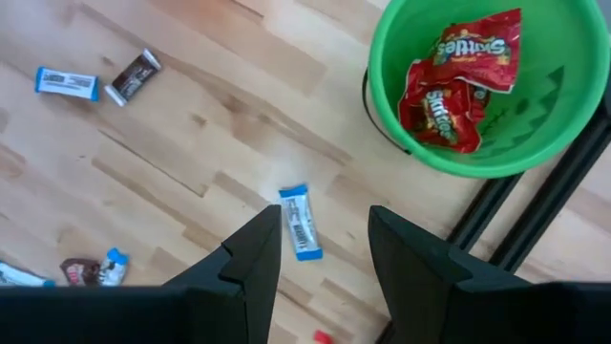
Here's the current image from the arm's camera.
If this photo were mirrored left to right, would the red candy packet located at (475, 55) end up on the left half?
yes
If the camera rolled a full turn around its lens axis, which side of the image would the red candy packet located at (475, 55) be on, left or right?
right
